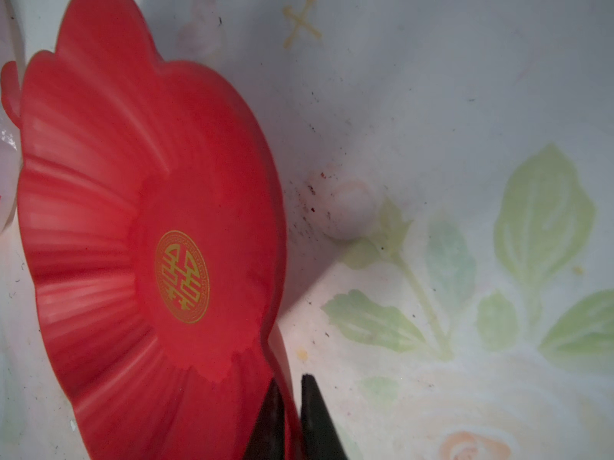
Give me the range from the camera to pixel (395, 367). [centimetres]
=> 14.3
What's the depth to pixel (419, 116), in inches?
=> 5.0
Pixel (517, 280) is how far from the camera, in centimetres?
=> 12.2
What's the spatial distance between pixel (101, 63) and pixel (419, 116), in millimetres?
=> 168
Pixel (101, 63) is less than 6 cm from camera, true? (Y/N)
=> N
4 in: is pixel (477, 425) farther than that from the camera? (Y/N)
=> Y
